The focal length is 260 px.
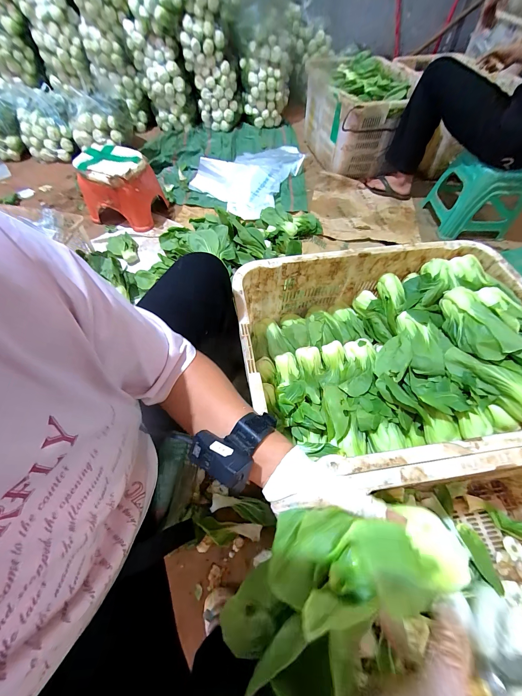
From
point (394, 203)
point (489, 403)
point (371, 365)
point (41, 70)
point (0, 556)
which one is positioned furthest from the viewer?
point (41, 70)

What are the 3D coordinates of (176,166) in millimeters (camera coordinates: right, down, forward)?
(-468, -1004, 1423)

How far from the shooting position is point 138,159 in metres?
1.059

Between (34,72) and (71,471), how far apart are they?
2324mm

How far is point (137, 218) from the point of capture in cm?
115.7

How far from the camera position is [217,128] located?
66.81 inches

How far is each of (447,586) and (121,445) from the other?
0.296 metres

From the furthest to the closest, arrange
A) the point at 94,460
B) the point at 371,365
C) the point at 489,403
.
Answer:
the point at 371,365 > the point at 489,403 > the point at 94,460

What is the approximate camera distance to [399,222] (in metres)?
1.231

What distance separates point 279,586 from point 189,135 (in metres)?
2.279

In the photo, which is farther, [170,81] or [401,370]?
[170,81]

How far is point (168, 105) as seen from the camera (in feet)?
5.176

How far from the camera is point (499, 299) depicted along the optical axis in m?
0.578

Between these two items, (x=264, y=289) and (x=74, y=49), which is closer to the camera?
(x=264, y=289)

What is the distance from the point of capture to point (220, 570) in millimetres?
587

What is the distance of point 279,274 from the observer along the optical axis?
63.3 cm

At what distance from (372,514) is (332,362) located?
46.9 centimetres

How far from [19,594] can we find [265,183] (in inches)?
60.63

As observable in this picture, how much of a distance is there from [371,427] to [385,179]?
4.430ft

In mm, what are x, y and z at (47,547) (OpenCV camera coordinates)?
(-150, 140, 181)

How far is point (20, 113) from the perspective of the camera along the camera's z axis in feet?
4.550

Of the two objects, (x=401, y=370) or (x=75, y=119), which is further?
(x=75, y=119)

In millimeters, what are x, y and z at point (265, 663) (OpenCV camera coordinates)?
(3, 224, 183)
